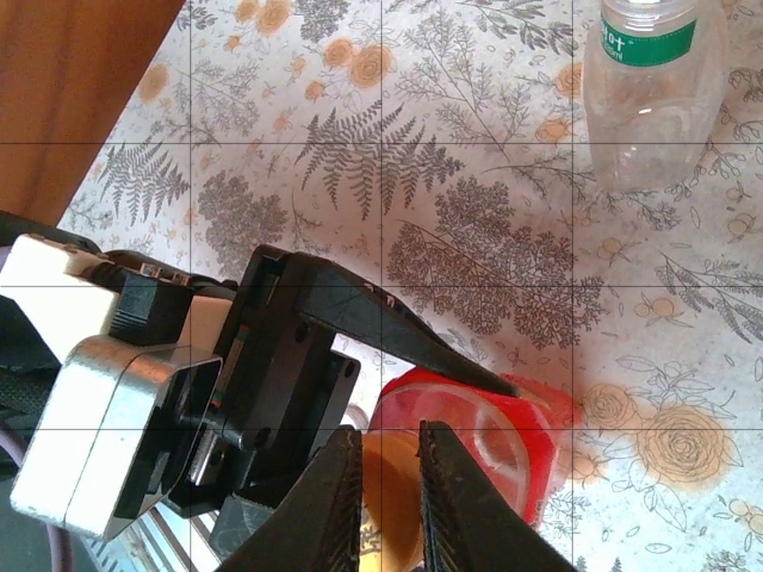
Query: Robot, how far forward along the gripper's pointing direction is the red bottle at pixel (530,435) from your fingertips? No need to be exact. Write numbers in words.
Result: Three centimetres
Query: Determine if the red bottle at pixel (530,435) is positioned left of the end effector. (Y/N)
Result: N
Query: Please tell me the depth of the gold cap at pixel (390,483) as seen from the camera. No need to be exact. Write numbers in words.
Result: Nine centimetres
